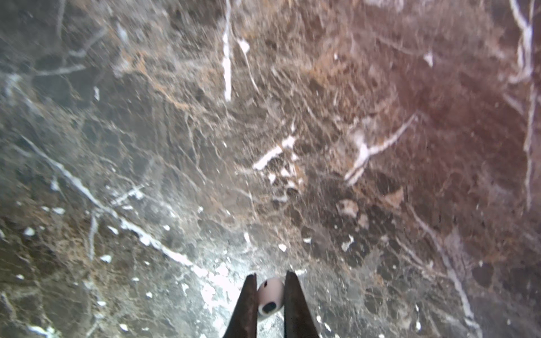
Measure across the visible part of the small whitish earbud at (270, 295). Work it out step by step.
Actual span ≈ 1.6 cm
Endpoints: (270, 278), (270, 315)
Span in pixels = 315 - 278 = 37 px
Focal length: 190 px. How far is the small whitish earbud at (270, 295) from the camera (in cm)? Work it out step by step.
Depth = focal length * actual span / span in pixels = 190 * 1.6 / 37 = 8.2 cm
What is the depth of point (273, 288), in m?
0.08
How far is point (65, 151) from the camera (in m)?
0.16
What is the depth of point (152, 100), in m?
0.15
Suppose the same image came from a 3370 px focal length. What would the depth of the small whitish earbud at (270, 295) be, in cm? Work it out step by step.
Depth = focal length * actual span / span in pixels = 3370 * 1.6 / 37 = 145.7 cm
